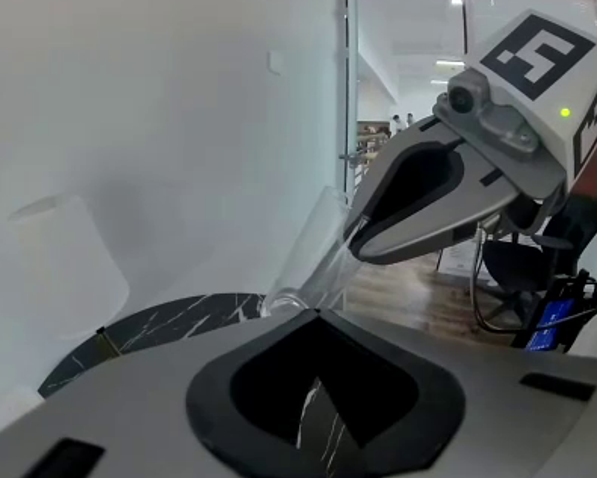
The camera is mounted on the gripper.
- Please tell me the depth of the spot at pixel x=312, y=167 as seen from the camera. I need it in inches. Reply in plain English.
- Depth: 48.3 in.
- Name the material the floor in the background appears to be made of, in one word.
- Wood
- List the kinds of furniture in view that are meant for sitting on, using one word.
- Chair
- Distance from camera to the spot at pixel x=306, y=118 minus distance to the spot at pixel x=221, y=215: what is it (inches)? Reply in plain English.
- Around 11.4 in deeper.
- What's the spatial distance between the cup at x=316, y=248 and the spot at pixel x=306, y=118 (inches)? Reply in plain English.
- Best guess: 44.0 in.
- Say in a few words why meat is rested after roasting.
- To keep its juices in.
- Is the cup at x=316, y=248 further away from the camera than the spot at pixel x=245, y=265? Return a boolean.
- false
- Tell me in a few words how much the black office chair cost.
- Can't tell from the photo.
